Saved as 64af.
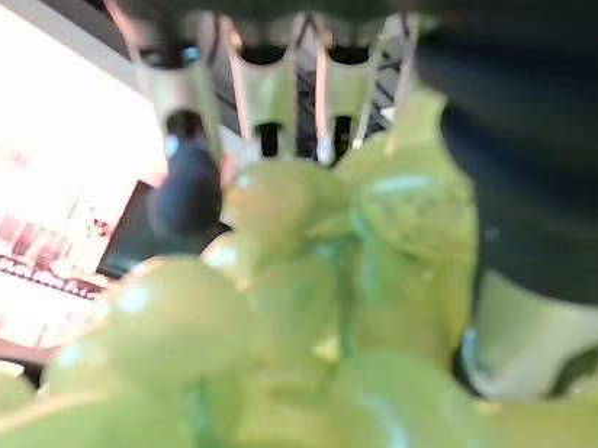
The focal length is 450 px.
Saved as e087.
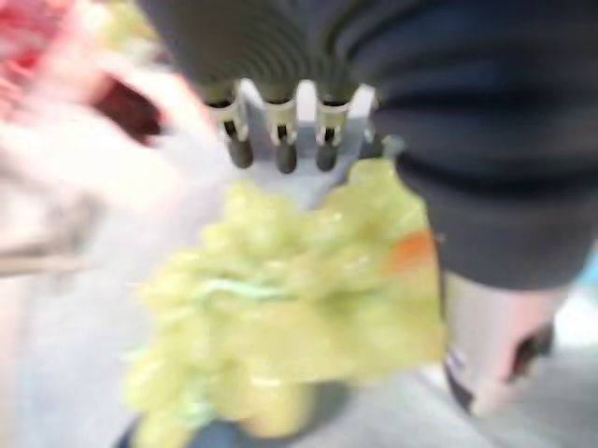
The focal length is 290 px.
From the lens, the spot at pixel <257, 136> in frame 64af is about 138 mm away.
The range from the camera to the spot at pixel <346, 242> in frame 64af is 98 mm.
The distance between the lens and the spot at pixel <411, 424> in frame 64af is 63 mm.
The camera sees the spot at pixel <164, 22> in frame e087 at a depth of 68 mm.
